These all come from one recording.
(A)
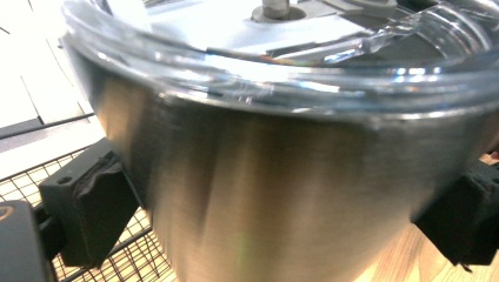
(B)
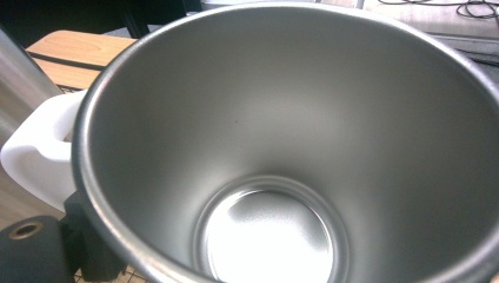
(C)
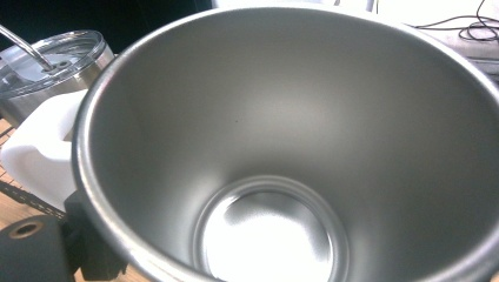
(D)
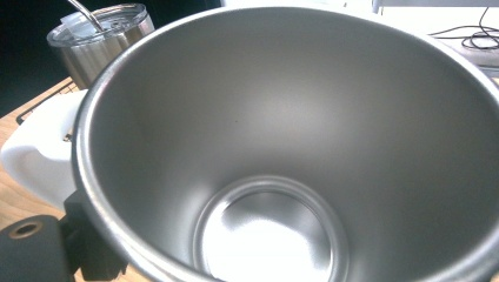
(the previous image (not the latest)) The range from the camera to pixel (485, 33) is 158 cm.
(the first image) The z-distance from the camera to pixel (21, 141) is 135 cm.
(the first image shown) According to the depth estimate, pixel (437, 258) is 26 cm from the camera.
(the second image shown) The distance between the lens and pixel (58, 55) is 42 cm.
